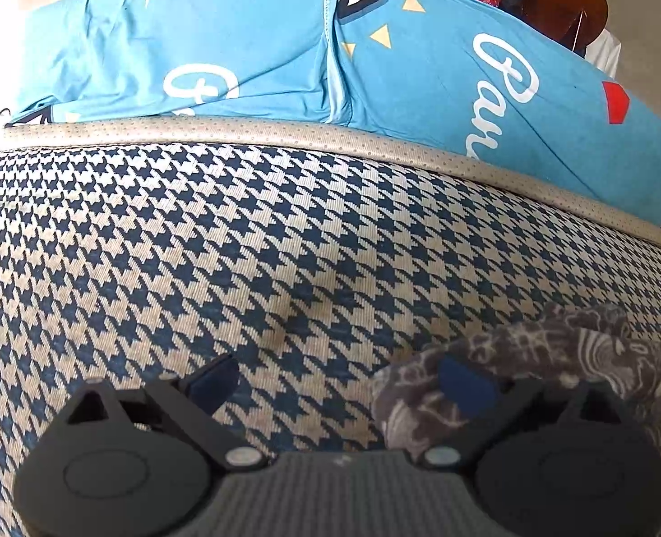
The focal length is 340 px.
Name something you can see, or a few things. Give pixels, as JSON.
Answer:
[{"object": "grey patterned garment", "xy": [539, 351]}]

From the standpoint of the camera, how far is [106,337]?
0.555 feet

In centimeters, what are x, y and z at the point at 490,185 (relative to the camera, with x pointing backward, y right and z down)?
(-30.9, 16.3, -8.6)

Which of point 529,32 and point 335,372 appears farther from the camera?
point 529,32

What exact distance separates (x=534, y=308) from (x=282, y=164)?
235 millimetres

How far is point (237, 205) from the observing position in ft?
0.783

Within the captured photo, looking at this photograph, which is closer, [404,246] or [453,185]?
[404,246]

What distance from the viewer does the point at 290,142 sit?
0.284 m

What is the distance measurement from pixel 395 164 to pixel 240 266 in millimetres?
172

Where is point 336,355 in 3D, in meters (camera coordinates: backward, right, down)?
(-0.187, 0.003, 0.049)

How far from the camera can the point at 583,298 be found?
23.7 centimetres

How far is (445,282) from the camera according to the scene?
0.225 metres

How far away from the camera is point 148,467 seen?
0.166 ft

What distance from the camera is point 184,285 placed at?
197mm

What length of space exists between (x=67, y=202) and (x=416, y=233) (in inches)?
11.53

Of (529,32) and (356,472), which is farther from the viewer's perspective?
(529,32)

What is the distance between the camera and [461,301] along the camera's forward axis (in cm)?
21.9

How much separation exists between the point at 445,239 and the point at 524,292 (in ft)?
0.254
